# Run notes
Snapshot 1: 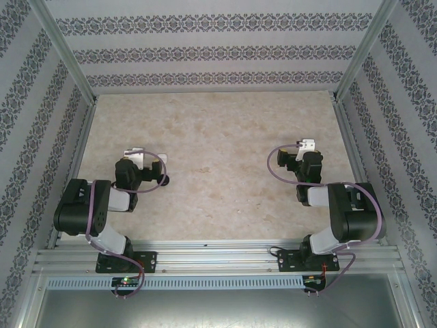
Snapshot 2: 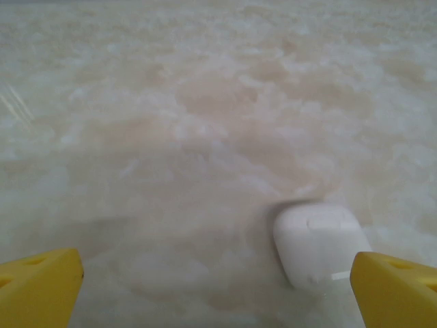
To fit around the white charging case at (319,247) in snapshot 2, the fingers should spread 2 inches.
